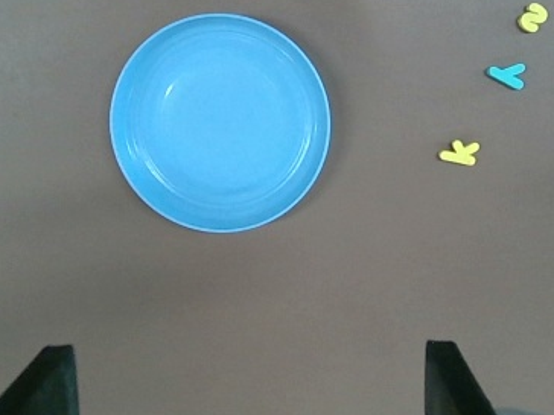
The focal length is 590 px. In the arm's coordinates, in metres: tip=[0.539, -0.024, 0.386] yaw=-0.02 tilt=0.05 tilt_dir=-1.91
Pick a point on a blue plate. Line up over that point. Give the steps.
Blue plate: at (222, 120)
Going straight down, the gripper lands at: (287, 140)
Error right in the image: about -0.059 m
Error up in the image: about 0.019 m
Image right, in the arm's axes = (cos(yaw), sin(yaw)) = (cos(-0.02), sin(-0.02)) = (1.000, -0.020)
Image up, in the arm's axes = (-sin(yaw), cos(yaw)) = (0.020, 1.000)
Move = error right * image right + error up * image up = -0.059 * (1.000, -0.020) + 0.019 * (0.020, 1.000) = (-0.059, 0.020) m
New position = tip + move = (0.539, -0.024) + (-0.059, 0.020) = (0.480, -0.004) m
Distance to move = sqrt((-0.059)^2 + 0.020^2) = 0.062 m
Lined up before the move (within 0.02 m)? 0.062 >= 0.02, so no
